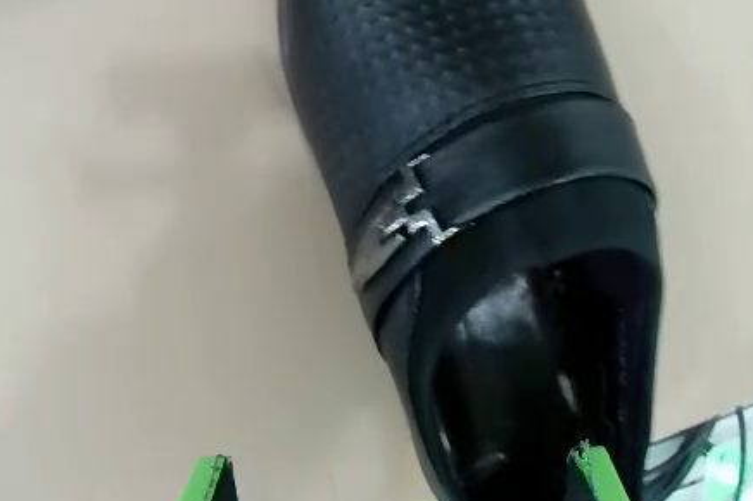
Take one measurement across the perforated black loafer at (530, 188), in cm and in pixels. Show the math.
Actual size ≈ 8.3 cm
Endpoints: (346, 250), (642, 152)
Size in pixels = √((642 − 346)² + (250 − 152)²) = 312 px
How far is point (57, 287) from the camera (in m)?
0.211
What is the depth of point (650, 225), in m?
0.139
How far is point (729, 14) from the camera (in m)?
0.217
